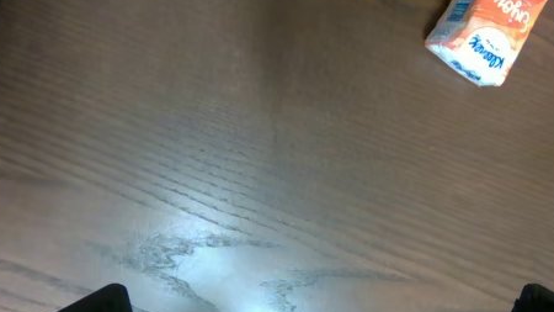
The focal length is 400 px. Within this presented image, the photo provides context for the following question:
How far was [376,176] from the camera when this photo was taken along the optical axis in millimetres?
282

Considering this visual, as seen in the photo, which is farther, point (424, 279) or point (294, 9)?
point (424, 279)

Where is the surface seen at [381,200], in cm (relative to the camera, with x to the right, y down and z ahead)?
(7.6, 3.2, 28.4)

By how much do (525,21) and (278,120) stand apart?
0.17 meters

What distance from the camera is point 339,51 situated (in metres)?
0.27

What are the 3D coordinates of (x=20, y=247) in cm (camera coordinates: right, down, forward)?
(-17.1, 6.2, 28.5)

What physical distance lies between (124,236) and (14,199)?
0.242 ft

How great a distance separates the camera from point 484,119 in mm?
277

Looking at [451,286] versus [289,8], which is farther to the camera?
[451,286]

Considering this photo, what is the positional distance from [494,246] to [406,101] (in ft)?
0.43

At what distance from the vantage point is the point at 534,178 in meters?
0.28

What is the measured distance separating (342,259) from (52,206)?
0.20 metres

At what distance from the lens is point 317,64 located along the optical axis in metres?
0.27

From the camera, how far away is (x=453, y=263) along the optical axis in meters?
0.29

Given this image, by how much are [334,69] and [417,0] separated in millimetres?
74

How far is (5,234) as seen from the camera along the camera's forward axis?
0.931ft

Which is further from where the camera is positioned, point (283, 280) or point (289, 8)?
point (283, 280)

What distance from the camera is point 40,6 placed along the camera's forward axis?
265 millimetres

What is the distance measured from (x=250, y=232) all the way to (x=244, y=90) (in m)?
0.10

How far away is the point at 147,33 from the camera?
0.878 ft

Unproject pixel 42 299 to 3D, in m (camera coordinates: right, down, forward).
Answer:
(-0.161, 0.099, 0.290)
